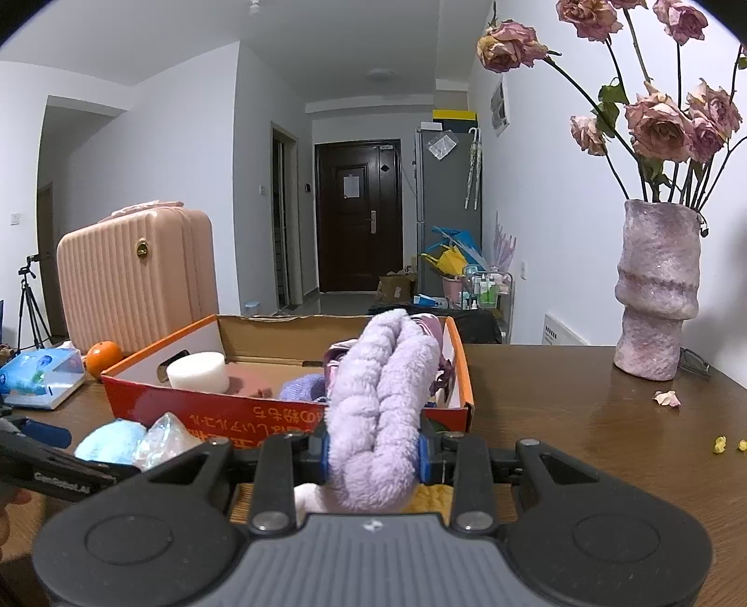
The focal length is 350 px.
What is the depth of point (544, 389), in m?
0.378
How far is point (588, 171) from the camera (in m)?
0.870
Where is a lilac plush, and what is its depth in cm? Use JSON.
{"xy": [383, 401], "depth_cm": 12.4}
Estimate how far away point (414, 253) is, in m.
4.658
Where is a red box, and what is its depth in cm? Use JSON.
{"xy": [290, 415], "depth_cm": 22.7}
